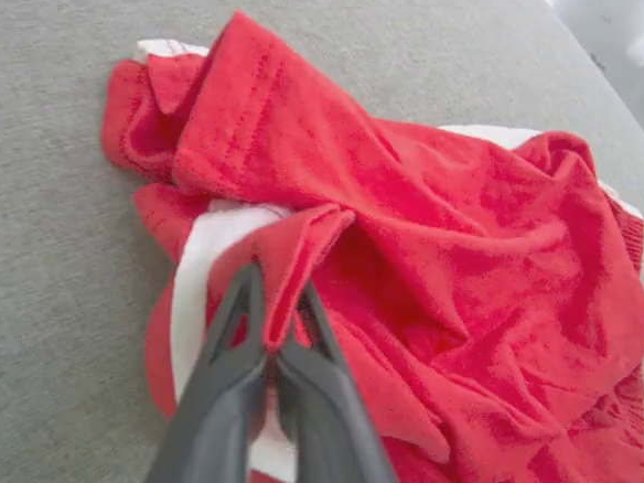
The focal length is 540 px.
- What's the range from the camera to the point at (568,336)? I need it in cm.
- ~25 cm.
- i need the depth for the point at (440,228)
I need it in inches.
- ~9 in.
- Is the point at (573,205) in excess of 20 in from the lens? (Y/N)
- N.
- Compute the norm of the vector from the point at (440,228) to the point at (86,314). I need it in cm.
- ~13 cm.
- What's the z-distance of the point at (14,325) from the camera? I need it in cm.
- ~15 cm.
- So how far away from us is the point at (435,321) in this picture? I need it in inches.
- ~8 in.
